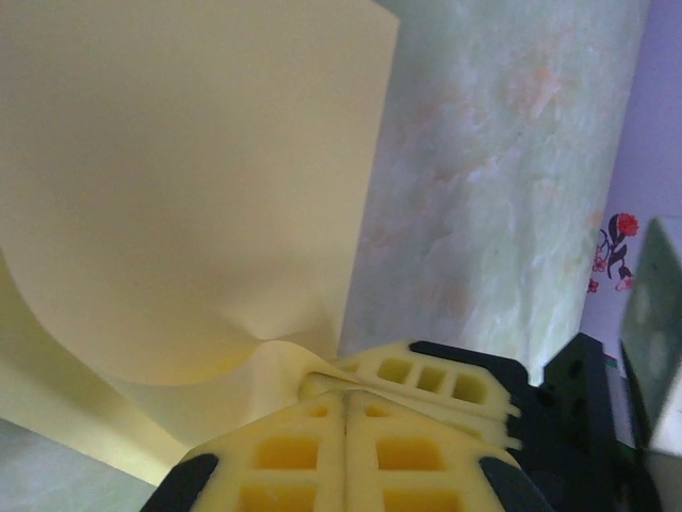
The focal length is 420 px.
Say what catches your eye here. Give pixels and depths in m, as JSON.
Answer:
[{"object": "sheet", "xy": [192, 181], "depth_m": 0.099}]

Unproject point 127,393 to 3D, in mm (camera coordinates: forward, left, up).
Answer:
(98, 50, -32)

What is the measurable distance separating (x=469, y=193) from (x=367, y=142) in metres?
0.090

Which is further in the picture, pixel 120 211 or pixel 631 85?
pixel 631 85

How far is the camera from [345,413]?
3.08 inches

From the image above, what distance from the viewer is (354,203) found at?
0.477 ft

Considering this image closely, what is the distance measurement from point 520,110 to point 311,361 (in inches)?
7.68

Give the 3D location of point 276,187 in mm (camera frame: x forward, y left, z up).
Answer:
(118, 18, 19)

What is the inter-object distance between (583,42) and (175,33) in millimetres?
325

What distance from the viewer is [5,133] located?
0.071 meters

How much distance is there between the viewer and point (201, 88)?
0.096m

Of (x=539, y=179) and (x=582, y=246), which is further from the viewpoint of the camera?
(x=582, y=246)

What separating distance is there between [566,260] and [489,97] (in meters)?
0.268

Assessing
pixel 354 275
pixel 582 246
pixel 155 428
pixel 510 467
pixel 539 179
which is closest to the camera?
pixel 510 467

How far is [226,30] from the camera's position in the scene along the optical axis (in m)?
0.097

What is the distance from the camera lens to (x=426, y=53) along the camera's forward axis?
0.159 metres

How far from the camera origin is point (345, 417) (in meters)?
0.077

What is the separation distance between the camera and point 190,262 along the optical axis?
0.337 ft
